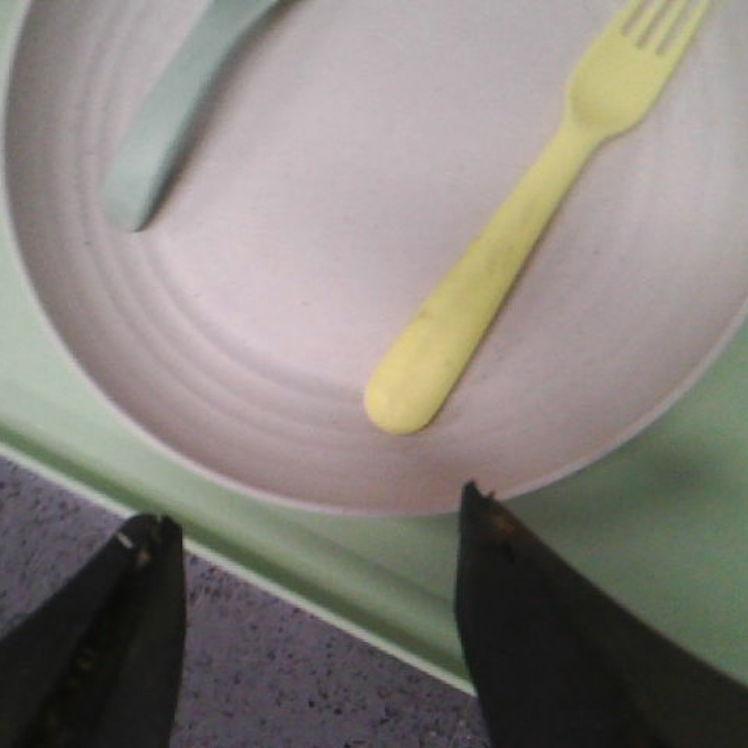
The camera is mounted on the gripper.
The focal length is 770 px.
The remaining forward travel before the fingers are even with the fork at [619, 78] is 0.153m.
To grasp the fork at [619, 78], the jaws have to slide right.
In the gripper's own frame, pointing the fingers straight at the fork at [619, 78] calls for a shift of 0.093m right and 0.067m up.
